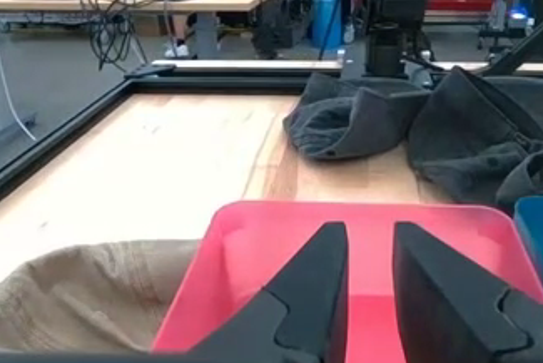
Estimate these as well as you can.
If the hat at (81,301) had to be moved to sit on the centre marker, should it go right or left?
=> right
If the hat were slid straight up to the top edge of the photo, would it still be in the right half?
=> no
